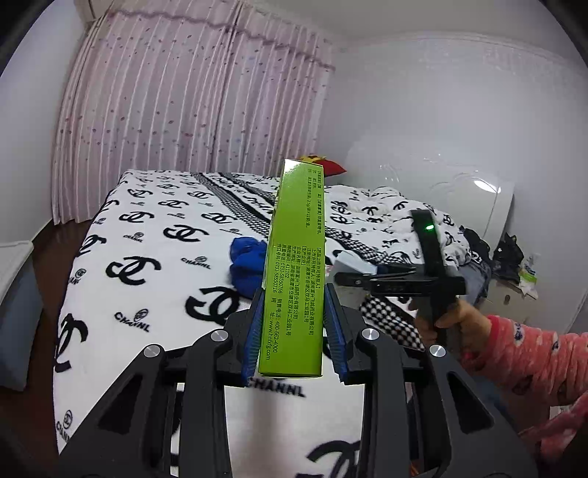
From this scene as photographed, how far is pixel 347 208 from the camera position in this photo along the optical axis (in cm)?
129.7

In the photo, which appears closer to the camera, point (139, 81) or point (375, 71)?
point (139, 81)

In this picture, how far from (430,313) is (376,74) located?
8.900 feet

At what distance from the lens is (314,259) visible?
123mm

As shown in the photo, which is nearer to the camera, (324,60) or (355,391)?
(355,391)

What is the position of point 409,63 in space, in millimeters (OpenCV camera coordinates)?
(1211, -1868, 1636)

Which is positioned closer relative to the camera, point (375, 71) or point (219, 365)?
point (219, 365)

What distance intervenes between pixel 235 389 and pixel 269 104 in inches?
102.02

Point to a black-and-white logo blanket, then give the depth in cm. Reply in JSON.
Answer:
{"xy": [147, 235], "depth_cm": 46.3}

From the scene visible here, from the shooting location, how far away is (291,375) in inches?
3.65

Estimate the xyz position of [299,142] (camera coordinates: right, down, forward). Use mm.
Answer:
(49, -1192, 2621)

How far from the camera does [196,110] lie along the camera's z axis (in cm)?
179.2

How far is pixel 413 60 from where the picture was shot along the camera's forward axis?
1.58m

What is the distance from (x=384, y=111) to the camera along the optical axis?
77.36 inches

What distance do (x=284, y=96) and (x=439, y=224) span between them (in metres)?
2.15

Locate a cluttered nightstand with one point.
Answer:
[515,283]

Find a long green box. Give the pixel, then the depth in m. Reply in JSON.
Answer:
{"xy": [296, 265], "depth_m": 0.120}

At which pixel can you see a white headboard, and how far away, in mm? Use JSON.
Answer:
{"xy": [459, 191], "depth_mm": 1434}

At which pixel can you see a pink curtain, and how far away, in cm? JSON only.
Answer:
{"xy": [176, 110], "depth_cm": 168.7}

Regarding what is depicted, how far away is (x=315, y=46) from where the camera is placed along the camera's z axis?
209.7 centimetres

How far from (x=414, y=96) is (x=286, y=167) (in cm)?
235.2

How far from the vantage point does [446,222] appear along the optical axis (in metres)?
1.14
